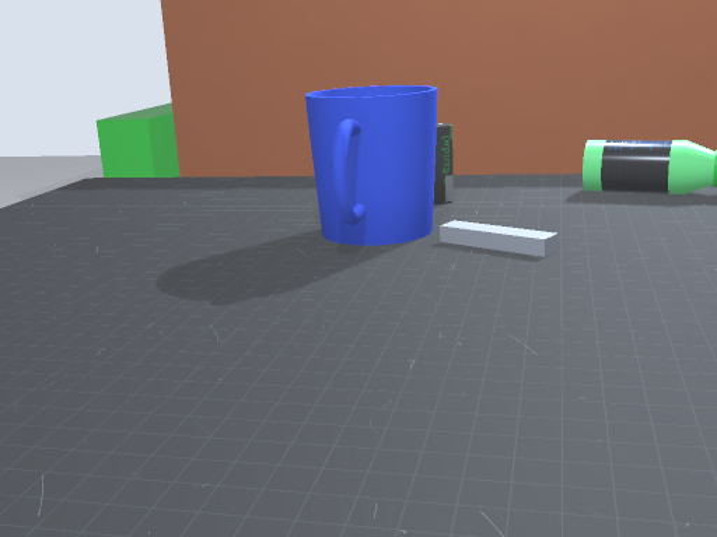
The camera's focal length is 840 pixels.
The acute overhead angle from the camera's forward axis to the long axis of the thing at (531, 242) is 50°.
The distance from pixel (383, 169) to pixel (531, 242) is 111 mm.
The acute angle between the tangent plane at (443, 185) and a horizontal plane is 90°.
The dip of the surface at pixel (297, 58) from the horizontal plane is 90°.
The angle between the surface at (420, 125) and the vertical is 3°.
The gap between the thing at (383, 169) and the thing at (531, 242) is 17 mm.
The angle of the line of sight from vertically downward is 74°.
